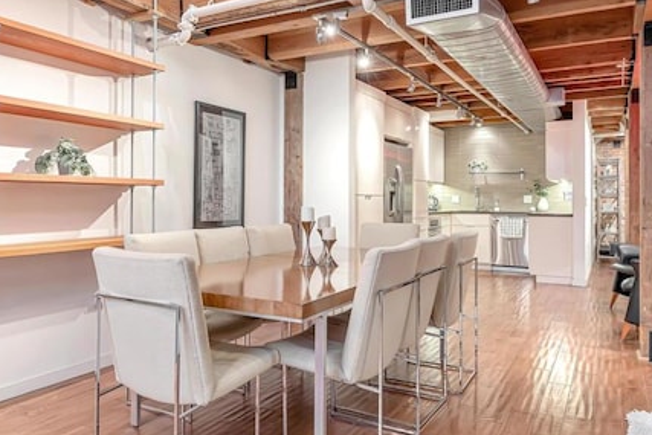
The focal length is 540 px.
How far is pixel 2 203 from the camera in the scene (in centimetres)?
300

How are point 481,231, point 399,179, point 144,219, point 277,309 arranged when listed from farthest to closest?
1. point 481,231
2. point 399,179
3. point 144,219
4. point 277,309

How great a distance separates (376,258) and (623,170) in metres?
9.75

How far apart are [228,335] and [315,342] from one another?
0.87m

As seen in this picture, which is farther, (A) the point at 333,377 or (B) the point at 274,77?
(B) the point at 274,77

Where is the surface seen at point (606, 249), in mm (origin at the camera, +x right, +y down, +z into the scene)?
(5205, 573, 10122)

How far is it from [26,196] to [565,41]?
423cm

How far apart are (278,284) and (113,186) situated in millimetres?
1830

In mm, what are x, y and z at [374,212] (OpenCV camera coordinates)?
(526, -59, 5833)

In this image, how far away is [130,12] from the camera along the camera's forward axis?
364 centimetres

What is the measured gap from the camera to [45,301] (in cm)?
330

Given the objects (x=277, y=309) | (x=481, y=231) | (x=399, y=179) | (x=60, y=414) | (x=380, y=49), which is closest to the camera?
(x=277, y=309)

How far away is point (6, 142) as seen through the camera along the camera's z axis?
3021 mm

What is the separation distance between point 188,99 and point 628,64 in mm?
4439

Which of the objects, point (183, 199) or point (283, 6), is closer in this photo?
point (283, 6)

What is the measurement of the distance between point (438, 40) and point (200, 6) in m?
1.70

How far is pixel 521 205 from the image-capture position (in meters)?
9.23

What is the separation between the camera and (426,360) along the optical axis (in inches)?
152

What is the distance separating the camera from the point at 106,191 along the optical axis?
362 cm

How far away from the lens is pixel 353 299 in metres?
2.34

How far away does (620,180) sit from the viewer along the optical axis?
34.2 feet

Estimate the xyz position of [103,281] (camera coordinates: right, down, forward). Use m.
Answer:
(-0.88, 0.25, 2.11)

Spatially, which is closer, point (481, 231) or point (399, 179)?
point (399, 179)
